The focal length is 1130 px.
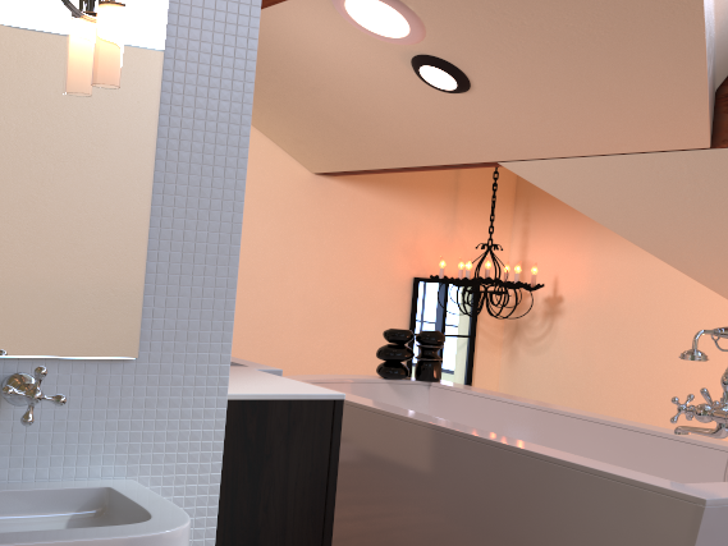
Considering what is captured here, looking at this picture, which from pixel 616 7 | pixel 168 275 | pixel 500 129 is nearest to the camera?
pixel 168 275

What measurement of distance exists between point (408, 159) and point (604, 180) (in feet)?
3.66

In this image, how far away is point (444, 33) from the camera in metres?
3.86

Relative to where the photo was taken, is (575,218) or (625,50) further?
(575,218)

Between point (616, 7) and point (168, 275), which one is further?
point (616, 7)

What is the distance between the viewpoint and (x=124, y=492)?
1.67 m

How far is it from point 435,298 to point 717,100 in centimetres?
283

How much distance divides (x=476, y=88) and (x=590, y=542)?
1883 millimetres

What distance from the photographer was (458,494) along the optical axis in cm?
323

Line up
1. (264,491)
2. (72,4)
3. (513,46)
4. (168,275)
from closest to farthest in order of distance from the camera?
(72,4) → (168,275) → (264,491) → (513,46)

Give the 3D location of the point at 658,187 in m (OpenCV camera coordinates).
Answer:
(1.02, -0.30, 3.97)

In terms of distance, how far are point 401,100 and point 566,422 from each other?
1.46 metres

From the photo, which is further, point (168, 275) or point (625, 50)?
point (625, 50)

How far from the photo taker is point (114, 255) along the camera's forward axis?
1.72 meters

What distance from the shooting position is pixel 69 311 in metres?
1.69

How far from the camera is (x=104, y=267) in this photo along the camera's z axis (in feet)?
5.62

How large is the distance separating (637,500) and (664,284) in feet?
10.1

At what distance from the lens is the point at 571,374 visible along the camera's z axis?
20.0 feet

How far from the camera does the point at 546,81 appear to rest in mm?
3821

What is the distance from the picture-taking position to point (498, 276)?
5.97 meters

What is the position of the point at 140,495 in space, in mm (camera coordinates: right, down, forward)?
(-330, 328, 1658)

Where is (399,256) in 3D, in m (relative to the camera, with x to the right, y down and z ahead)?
(0.19, -0.09, 6.19)

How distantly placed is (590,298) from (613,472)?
11.0 feet
